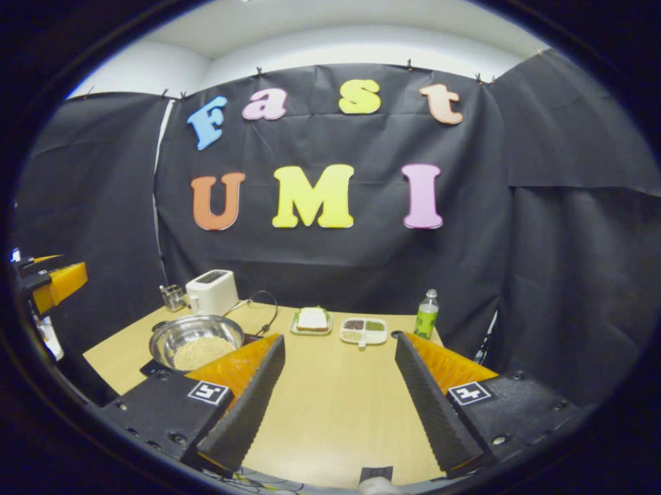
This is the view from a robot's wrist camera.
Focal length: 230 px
<question>What's the distance from my viewpoint to the pot at (197,341)? I need it in cm.</question>
<answer>52.8 centimeters</answer>
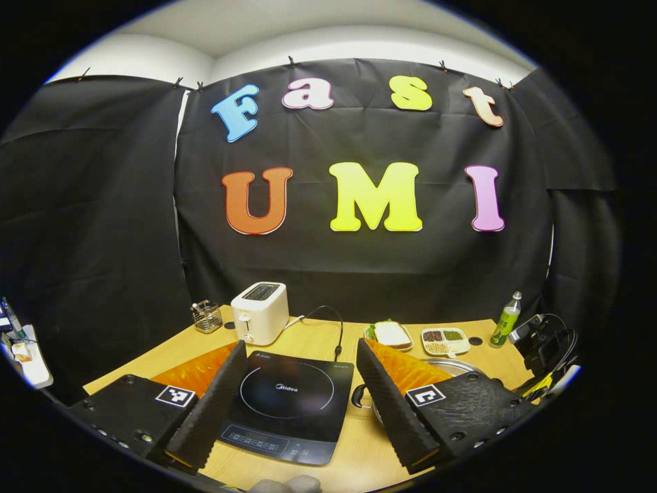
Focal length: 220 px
<question>What's the distance from my viewpoint to the white toaster at (259,311)? I need it in cm.</question>
<answer>55.5 centimeters</answer>
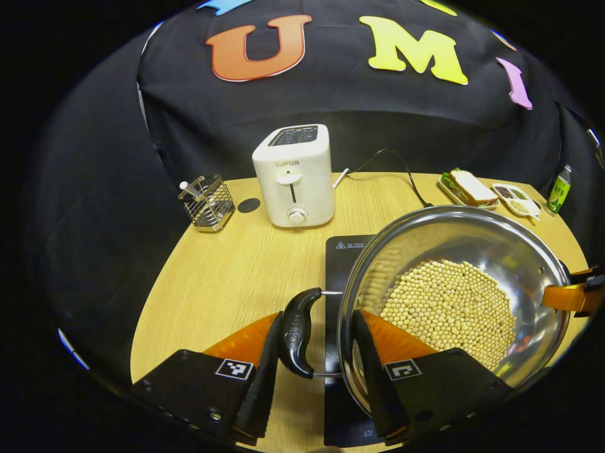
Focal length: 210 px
<question>What's the distance from my viewpoint to the white boxy toaster at (294,176)? I need it in cm.</question>
<answer>28.2 centimeters</answer>
